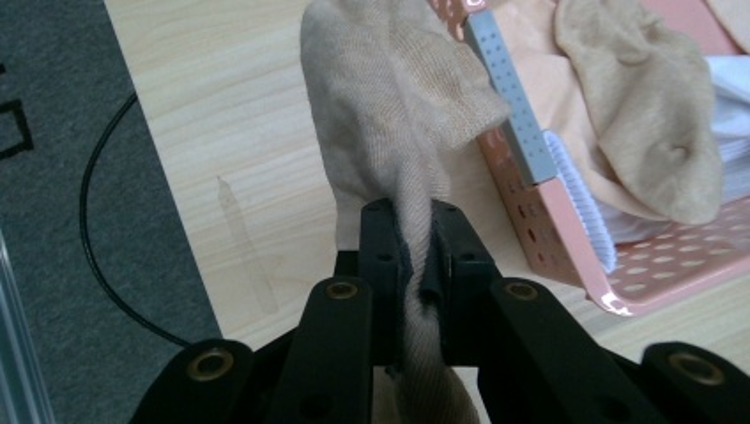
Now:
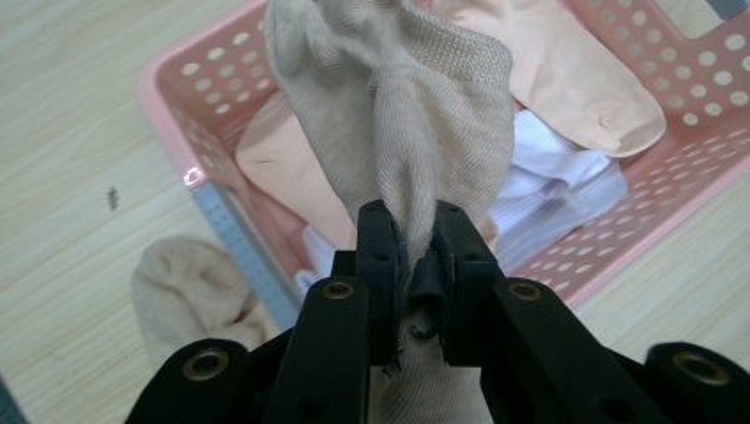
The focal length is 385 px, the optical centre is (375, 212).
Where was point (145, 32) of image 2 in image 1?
out of view
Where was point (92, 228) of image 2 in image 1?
[281, 66]
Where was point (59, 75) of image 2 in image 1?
out of view
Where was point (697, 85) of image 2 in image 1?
out of view
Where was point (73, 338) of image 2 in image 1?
[242, 168]
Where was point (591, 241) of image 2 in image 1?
out of view
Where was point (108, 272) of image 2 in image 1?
[288, 113]
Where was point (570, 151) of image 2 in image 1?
out of view
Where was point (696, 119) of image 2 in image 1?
out of view
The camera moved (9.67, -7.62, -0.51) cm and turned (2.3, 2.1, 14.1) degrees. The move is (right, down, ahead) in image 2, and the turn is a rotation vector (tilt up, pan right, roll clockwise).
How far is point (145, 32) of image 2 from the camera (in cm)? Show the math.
Match in image 1: out of view, so can't triangulate
Estimated depth ≈ 26.9 cm
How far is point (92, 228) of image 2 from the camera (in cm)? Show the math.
Match in image 1: (281, 66)
Lens distortion: small
Without the rotation = (281, 66) rotated by (-2.3, -2.1, -14.1) degrees = (236, 111)
Shift in x = 236 - 92 = 144 px
Pixels from centre = 236 - 375 = -139 px
Depth = (focal length × move right - pixels from centre × move ahead) / shift = (385 × 9.67 - (-139) × (-0.51)) / 144 = (3722.95 - 70.89) / 144 = 3652.06 / 144 = 25.4 cm
